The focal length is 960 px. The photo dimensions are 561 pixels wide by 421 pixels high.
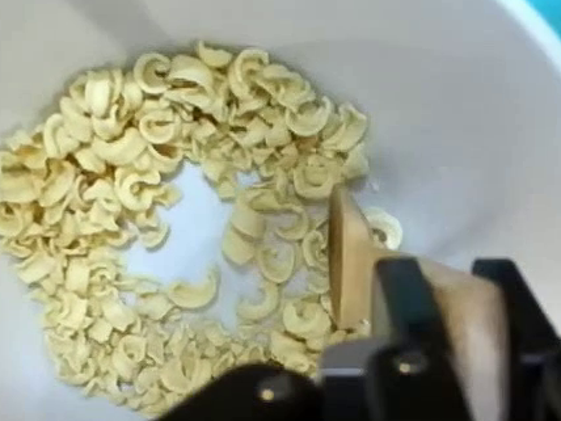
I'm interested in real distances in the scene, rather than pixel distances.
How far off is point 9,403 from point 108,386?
4.9 centimetres

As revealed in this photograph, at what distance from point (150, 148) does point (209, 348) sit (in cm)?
9.6

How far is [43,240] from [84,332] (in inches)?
1.92

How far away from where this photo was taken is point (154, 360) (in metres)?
0.44

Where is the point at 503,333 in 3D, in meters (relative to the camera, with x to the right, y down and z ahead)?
(0.034, 0.019, 0.146)

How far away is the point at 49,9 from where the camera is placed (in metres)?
0.34

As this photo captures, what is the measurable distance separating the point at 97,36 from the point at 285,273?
0.13 metres

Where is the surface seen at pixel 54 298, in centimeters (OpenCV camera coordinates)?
(-10.1, 3.9, 42.7)

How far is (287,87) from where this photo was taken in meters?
0.39

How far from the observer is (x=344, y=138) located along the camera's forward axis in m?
0.39

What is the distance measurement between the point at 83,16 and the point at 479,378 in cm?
25.1

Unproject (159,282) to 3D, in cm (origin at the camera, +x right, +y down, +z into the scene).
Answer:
(-5.5, 3.3, 43.1)

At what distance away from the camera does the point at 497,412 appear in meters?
0.14

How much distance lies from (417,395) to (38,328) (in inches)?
13.31

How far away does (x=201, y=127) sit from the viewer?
405mm

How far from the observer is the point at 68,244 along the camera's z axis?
41.4 cm

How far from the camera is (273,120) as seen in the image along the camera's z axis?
0.40m

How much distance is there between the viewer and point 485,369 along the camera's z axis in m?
0.14
